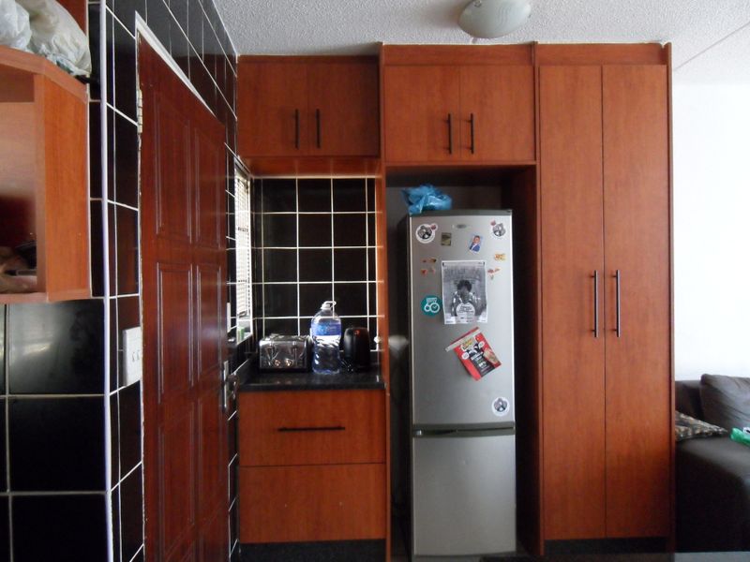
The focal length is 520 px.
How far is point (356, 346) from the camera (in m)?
2.840
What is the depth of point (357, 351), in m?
2.840
